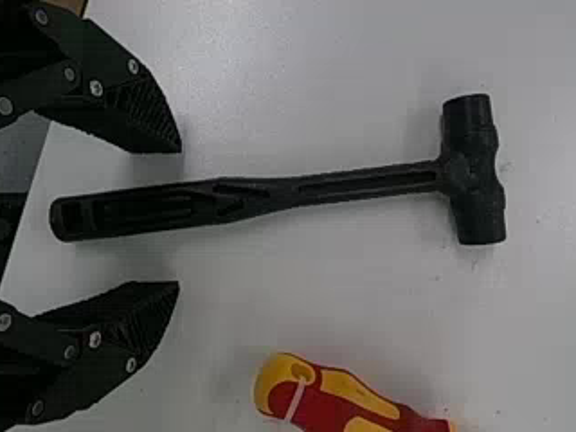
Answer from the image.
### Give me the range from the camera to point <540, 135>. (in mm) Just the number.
189

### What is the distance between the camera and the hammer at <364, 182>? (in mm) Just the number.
176

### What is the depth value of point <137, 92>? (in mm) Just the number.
150

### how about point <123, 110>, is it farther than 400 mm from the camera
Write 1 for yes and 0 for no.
0

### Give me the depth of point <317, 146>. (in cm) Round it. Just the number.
19

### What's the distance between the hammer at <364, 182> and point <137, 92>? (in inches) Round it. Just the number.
4

